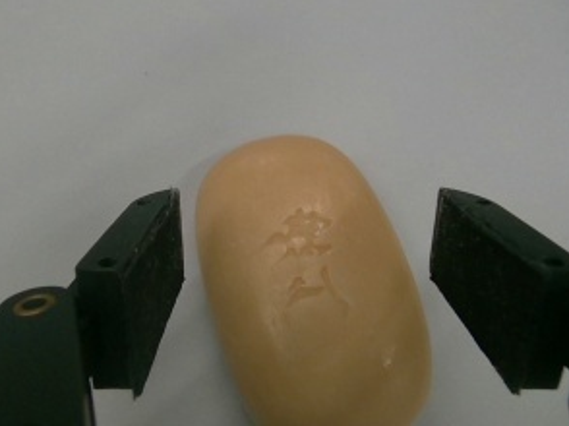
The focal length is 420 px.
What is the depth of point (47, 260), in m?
0.136
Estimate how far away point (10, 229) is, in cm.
14.0
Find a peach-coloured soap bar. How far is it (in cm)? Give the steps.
Location: (310, 279)
Opposite edges: (214, 312), (408, 263)
Size in the image = sqrt((408 - 214)^2 + (312 - 263)^2) = 200 px
True size: about 5.5 cm
Depth = focal length * true size / size in the image = 420 * 5.5 / 200 = 11.6 cm
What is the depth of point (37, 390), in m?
0.050
